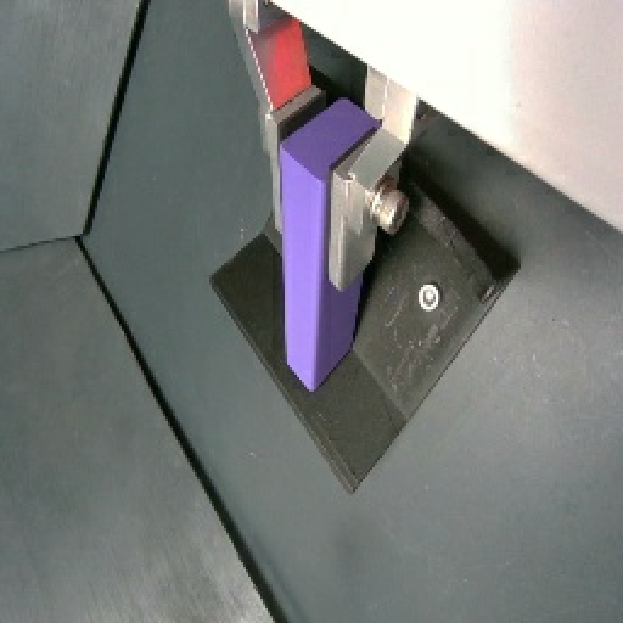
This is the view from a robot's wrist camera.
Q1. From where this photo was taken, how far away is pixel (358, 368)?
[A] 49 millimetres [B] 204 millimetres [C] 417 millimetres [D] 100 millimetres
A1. B

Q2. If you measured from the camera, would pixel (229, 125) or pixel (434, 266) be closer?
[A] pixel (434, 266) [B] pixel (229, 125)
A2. A

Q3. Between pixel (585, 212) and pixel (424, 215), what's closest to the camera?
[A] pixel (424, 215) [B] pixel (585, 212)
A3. A

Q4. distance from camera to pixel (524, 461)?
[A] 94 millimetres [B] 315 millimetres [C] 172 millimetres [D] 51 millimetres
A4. C

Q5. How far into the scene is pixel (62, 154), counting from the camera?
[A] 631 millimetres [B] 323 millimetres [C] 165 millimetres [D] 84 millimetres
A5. B

